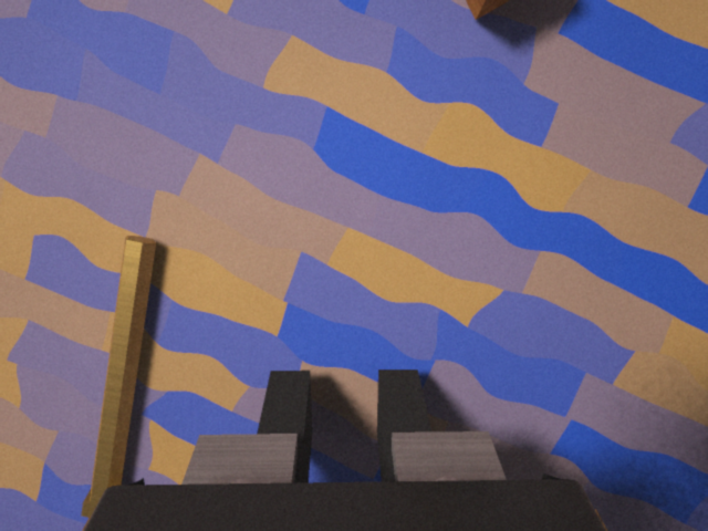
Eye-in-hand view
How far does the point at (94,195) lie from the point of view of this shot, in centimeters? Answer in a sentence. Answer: The distance from the camera to the point at (94,195) is 14.8 centimeters.
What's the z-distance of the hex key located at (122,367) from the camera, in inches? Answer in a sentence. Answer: The distance between the lens and the hex key located at (122,367) is 5.7 inches.
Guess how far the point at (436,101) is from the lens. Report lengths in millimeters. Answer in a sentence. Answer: Seen from the camera, the point at (436,101) lies at a depth of 139 millimeters.
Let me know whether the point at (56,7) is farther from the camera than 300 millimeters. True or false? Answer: false
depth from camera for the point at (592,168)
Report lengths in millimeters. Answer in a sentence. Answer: In camera coordinates, the point at (592,168) has a depth of 139 millimeters.
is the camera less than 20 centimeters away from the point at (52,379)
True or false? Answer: true
